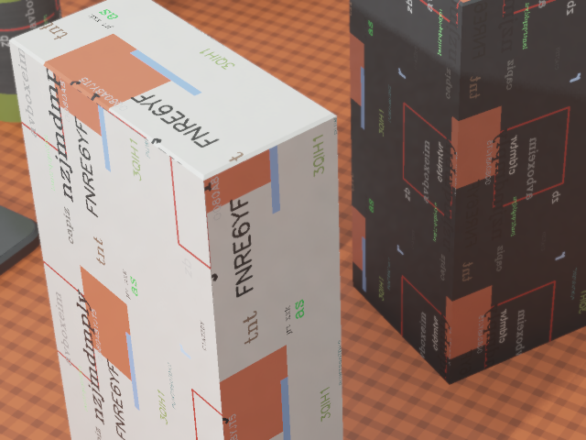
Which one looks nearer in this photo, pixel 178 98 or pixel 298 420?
pixel 178 98

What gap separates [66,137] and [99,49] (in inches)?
1.00

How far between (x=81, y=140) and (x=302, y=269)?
6.8cm

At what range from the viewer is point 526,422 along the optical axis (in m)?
0.567

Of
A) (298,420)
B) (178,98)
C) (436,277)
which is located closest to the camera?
(178,98)

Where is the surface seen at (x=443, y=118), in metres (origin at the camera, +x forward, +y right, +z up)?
(0.523, 0.048, 0.033)

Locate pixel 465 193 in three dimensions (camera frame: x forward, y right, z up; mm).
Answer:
(534, 57, 9)

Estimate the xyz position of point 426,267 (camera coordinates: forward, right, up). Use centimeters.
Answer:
(56.8, 4.7, -1.6)

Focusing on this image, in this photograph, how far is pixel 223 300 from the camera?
1.344 feet

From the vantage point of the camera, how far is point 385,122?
56.0cm

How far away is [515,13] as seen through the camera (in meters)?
0.503

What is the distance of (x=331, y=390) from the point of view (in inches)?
18.01

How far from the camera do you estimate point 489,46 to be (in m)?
0.505

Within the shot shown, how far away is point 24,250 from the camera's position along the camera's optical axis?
647mm

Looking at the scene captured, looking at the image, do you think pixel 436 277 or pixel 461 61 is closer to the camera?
pixel 461 61

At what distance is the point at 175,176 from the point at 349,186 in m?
0.293

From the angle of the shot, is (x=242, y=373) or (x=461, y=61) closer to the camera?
(x=242, y=373)

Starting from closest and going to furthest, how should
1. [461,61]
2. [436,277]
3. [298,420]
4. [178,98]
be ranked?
[178,98] < [298,420] < [461,61] < [436,277]

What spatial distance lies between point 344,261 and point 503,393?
0.095m

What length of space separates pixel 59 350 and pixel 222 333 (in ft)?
0.351

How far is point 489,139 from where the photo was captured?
1.729 ft

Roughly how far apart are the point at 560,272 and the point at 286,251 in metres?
0.192

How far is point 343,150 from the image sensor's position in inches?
27.77
